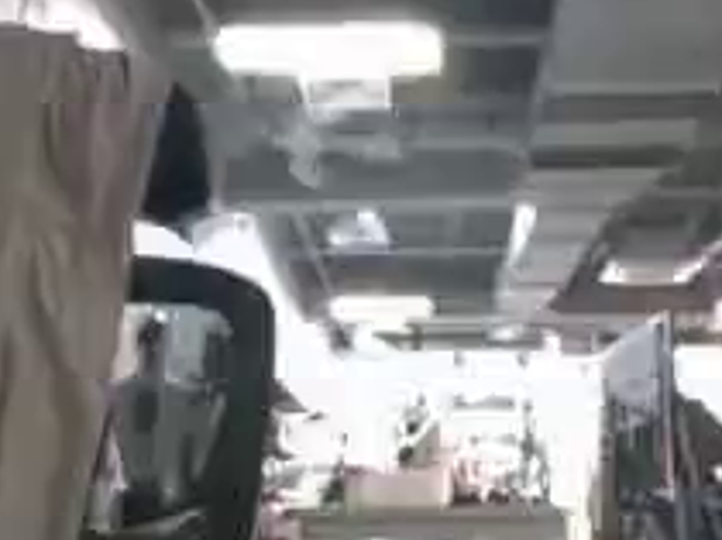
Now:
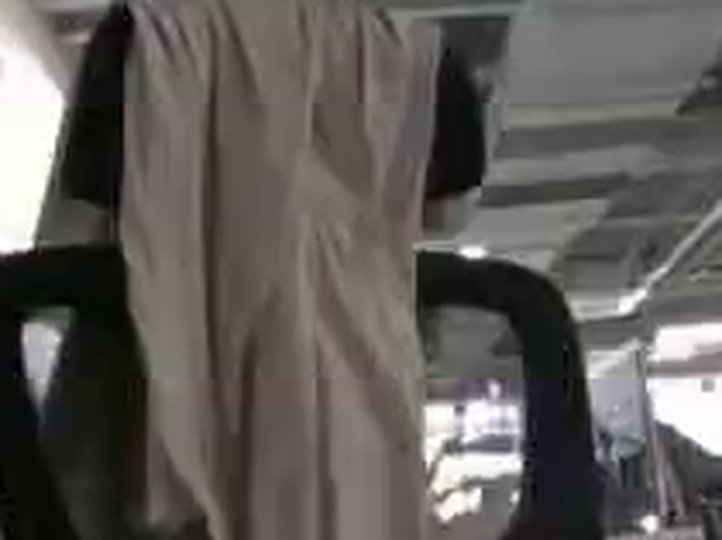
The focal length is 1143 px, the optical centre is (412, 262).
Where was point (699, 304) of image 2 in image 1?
out of view
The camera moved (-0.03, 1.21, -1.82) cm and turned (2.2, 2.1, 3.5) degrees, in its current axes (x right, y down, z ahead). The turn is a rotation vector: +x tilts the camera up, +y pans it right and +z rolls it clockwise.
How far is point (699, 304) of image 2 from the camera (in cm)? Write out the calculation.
Match in image 1: out of view, so can't triangulate
Estimated depth: about 278.5 cm
